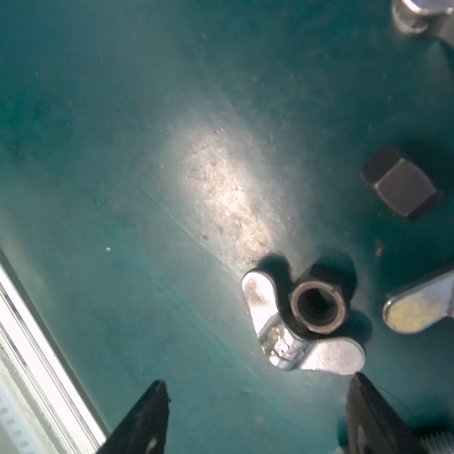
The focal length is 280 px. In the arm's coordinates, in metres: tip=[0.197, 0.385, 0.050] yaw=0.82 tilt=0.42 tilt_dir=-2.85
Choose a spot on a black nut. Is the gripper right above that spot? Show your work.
Black nut: at (316, 306)
Where the gripper would land: (268, 356)
Gap right in the picture ≈ 0.018 m
Gap up in the picture ≈ 0.021 m
Picture right, in the arm's axes = (cos(yaw), sin(yaw)) = (cos(0.82), sin(0.82)) = (0.682, 0.731)
Picture up, in the arm's axes = (-sin(yaw), cos(yaw)) = (-0.731, 0.682)
Move = gap right × picture right + gap up × picture up = 0.018 × (0.682, 0.731) + 0.021 × (-0.731, 0.682) = (-0.003, 0.027) m
Goal = tip + move = (0.197, 0.385) + (-0.003, 0.027) = (0.194, 0.412) m
Distance to move = √((-0.003)² + 0.027²) = 0.027 m
Lined up (within 0.02 m)? 0.027 ≥ 0.02, so no
